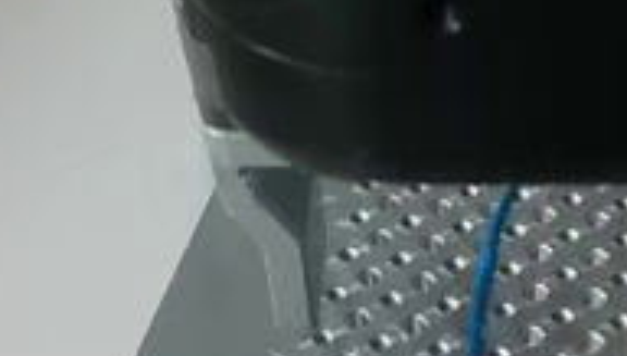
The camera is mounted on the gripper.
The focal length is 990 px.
### If I drew a straight line from the surface at [331, 292] to the surface at [181, 53], how long would it be, in meters? Tell me briefly.
roughly 1.40 metres

### How far is the surface at [171, 21] from the surface at [128, 315], in meters? Tell me briefly.
Estimated: 0.65 metres.

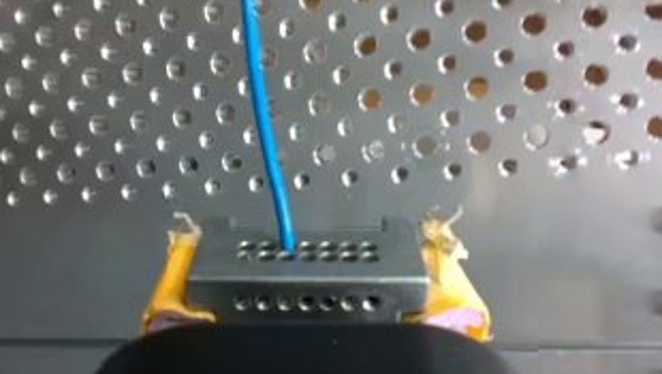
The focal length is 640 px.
### If I drew a straight line from the perforated table located at [547, 84] to the dark grey connector located at [304, 276], how long would it be, in meters? Tell me briefly.
roughly 0.16 metres

### How far is the surface at [314, 300] from the surface at [24, 242], in meters? Tell me briefly.
Estimated: 0.24 metres.

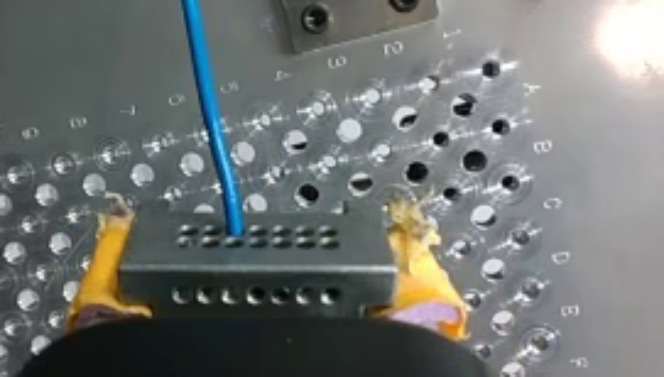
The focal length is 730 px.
### If I drew a straight line from the surface at [82, 106] to the surface at [567, 375], how long would it be, in meters? Tell me briefly.
roughly 0.21 metres

### How far is the grey connector located at [253, 270] from the surface at [8, 126], in meters? Tell me briefly.
Estimated: 0.21 metres.

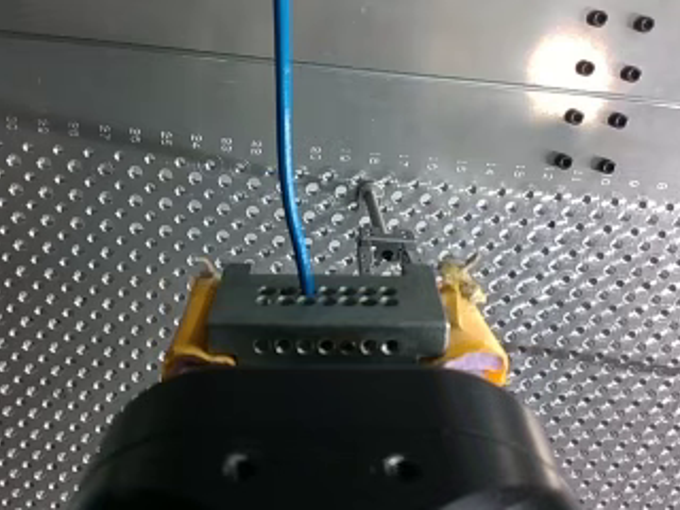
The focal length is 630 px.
### If I drew a straight line from the surface at [330, 160] to the surface at [596, 81], how long would it be, in meters? Tell me briefly.
roughly 0.18 metres

### How far is the surface at [179, 62] from the surface at [621, 419], in meters? Tell me briefly.
Estimated: 0.43 metres.

